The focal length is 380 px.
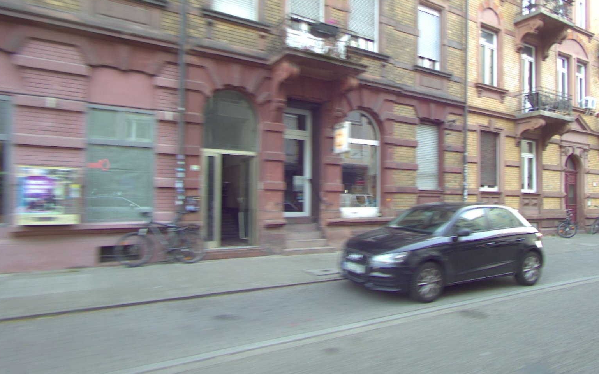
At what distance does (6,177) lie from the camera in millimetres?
6984

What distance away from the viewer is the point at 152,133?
8.22 m

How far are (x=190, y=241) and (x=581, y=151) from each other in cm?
1754

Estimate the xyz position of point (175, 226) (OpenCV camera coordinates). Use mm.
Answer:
(-2597, 790, 8080)

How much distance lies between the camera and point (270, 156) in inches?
367

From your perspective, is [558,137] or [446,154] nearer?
[446,154]

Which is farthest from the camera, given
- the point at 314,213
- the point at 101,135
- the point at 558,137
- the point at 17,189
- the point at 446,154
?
the point at 558,137

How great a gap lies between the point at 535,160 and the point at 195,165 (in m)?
13.6

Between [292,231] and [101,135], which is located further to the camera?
[292,231]

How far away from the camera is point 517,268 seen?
669cm

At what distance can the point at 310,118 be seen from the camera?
10.7 m

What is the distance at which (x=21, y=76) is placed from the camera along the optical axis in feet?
23.3

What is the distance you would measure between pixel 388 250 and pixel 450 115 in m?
8.76

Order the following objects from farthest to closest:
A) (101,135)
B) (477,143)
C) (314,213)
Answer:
(477,143) → (314,213) → (101,135)

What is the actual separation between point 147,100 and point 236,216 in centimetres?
473

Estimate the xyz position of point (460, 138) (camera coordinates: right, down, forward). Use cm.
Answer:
(553, -159, 1303)

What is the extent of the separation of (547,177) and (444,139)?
6.30 m

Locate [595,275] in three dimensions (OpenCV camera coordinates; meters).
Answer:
(5.66, 1.63, 7.19)

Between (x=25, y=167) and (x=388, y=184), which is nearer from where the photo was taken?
(x=25, y=167)

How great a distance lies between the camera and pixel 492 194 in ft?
45.5

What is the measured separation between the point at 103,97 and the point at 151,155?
4.62 feet

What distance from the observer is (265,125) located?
925cm

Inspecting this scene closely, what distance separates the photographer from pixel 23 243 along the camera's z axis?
7025mm
